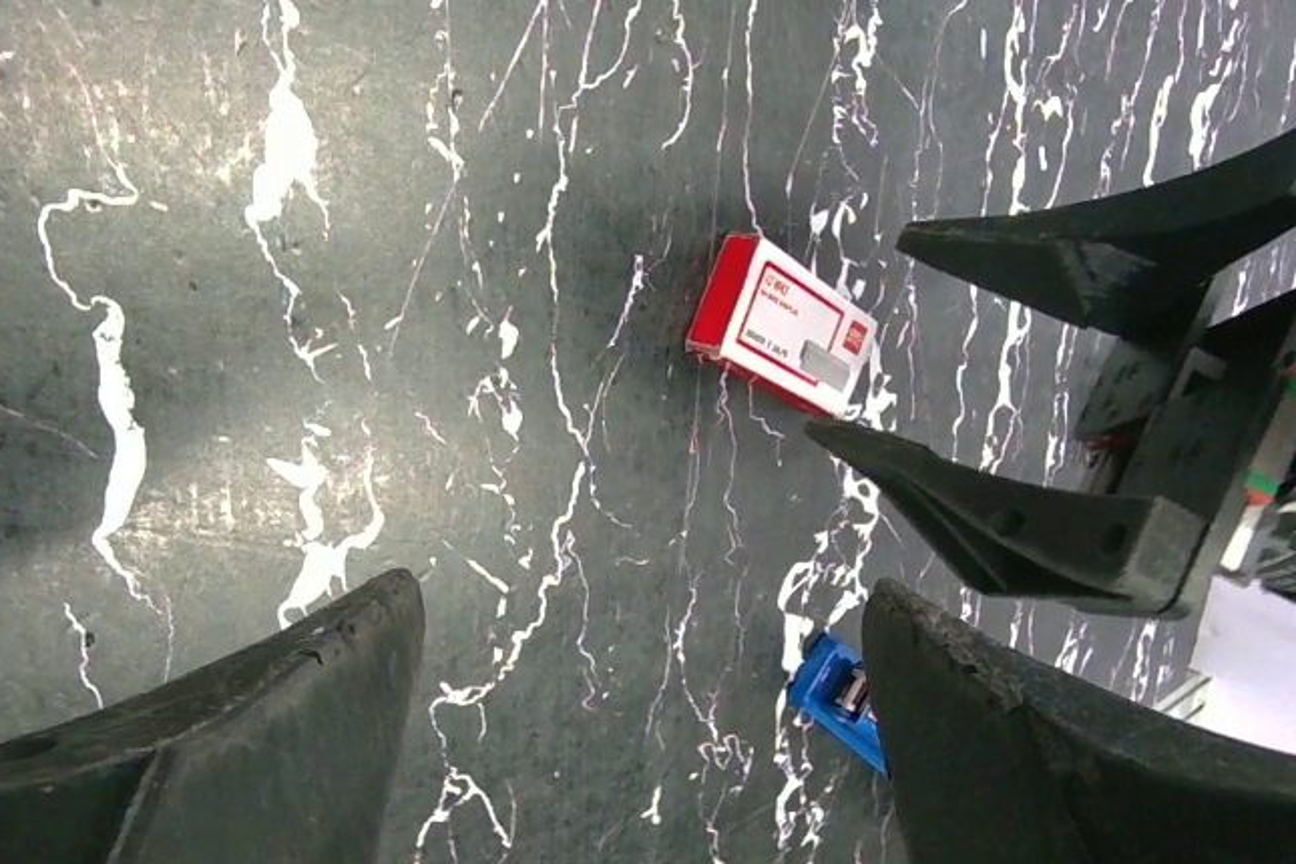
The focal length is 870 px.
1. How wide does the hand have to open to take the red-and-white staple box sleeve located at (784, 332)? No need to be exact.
My estimate is 0.04m.
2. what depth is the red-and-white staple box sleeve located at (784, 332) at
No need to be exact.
The red-and-white staple box sleeve located at (784, 332) sits about 0.27m away.
